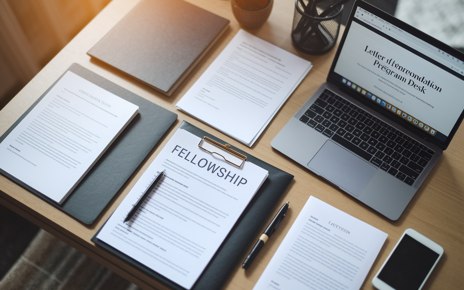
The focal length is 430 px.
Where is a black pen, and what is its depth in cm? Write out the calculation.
Pixel: (266, 235)
Edges: (243, 268), (289, 201)
Size in pixels = √((289 − 243)² + (268 − 201)²) = 81 px
Actual size ≈ 13.3 cm
Depth = focal length × actual size / size in pixels = 430 × 13.3 / 81 = 70.6 cm
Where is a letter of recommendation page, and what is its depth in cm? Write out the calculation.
Pixel: (182, 209)
Edges: (132, 258), (248, 162)
Size in pixels = √((248 − 132)² + (258 − 162)²) = 151 px
Actual size ≈ 25.0 cm
Depth = focal length × actual size / size in pixels = 430 × 25.0 / 151 = 71.2 cm
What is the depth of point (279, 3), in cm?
96.9
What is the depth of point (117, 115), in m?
0.80
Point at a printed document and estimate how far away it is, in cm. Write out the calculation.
Pixel: (244, 87)
Edges: (197, 117), (293, 54)
Size in pixels = √((293 − 197)² + (117 − 54)²) = 115 px
Actual size ≈ 22.8 cm
Depth = focal length × actual size / size in pixels = 430 × 22.8 / 115 = 85.3 cm
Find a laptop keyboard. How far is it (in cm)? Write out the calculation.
Pixel: (367, 137)
Edges: (311, 105), (423, 168)
Size in pixels = √((423 − 311)² + (168 − 105)²) = 129 px
Actual size ≈ 23.4 cm
Depth = focal length × actual size / size in pixels = 430 × 23.4 / 129 = 78.0 cm
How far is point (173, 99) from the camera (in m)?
0.84
